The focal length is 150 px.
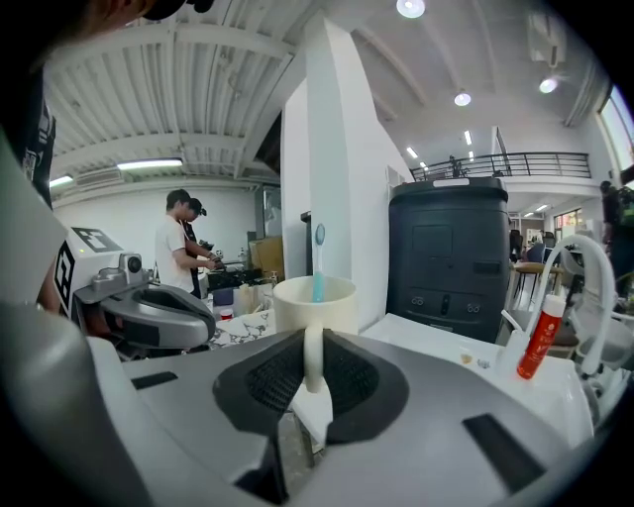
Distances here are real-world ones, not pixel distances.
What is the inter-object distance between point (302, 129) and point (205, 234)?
2.853 m

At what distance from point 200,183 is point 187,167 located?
457 mm

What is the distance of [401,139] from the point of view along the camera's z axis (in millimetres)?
3974

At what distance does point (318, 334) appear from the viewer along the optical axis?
103 millimetres

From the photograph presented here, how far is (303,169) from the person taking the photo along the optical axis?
1406 mm

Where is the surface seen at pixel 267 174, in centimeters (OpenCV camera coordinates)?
(-111.7, -183.7, 306.2)

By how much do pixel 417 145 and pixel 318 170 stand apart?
6.100 meters

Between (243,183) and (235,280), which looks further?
(243,183)

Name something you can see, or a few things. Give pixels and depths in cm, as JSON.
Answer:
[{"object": "mug", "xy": [339, 315], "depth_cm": 11.5}]

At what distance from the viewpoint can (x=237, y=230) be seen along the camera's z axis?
319.3cm

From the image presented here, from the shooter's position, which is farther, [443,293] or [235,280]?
[235,280]

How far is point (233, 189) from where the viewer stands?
10.065 ft

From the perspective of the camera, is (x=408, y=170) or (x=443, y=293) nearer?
(x=443, y=293)

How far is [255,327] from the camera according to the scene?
57.9cm

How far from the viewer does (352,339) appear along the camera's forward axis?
9.2 cm

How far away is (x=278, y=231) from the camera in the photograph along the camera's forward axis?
2.152 metres

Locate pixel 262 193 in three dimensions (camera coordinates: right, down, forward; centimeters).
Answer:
(-81.6, -91.9, 204.4)

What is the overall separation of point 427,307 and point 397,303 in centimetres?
13.2
